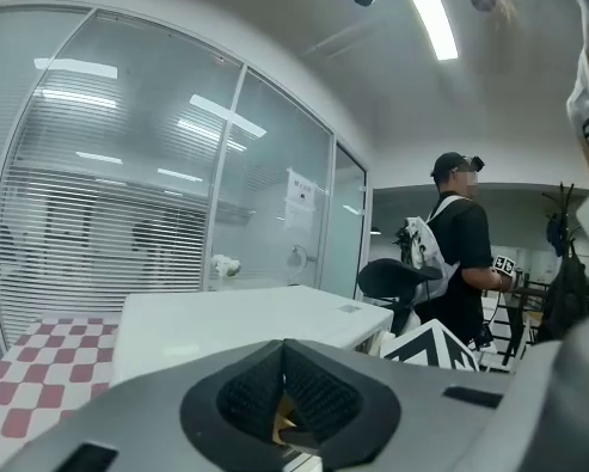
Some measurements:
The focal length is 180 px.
> how far the spot at pixel (347, 160) from the spot at pixel (177, 169)
Report lengths in millimetres.
1858mm.
> The spot at pixel (177, 169) is how far from the camera, in millimetres?
776mm.
> Tell me the distance from the camera to the spot at pixel (179, 267). Report lengths in millimetres.
790mm.
